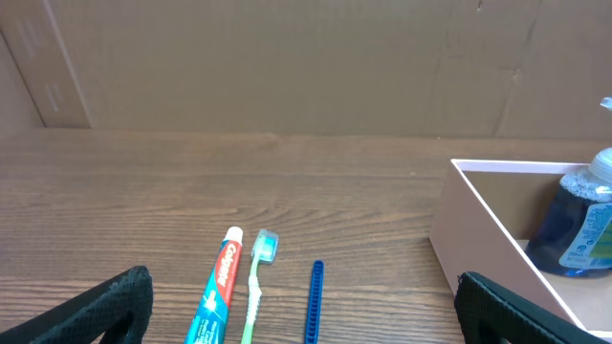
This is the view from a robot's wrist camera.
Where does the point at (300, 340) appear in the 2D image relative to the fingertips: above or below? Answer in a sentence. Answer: In the 2D image, the point at (300, 340) is below the fingertips.
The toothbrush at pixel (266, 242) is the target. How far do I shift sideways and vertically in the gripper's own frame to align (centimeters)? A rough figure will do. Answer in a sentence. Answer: The alignment correction needed for the toothbrush at pixel (266, 242) in the tool frame is 4 cm to the left and 14 cm down.
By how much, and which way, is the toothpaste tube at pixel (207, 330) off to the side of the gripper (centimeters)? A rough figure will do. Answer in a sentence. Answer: The side offset from the fingertips to the toothpaste tube at pixel (207, 330) works out to 8 cm to the left.
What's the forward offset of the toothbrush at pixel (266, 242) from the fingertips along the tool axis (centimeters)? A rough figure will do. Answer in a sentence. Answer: Projected onto the approach axis, the distance from the fingertips to the toothbrush at pixel (266, 242) comes to 20 cm.
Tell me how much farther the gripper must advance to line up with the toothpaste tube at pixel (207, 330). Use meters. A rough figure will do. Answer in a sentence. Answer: The fingertips would draw even with the toothpaste tube at pixel (207, 330) after a forward move of 0.09 m.
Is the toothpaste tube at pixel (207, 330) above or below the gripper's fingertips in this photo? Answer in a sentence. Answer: In the photo, the toothpaste tube at pixel (207, 330) is below the gripper's fingertips.
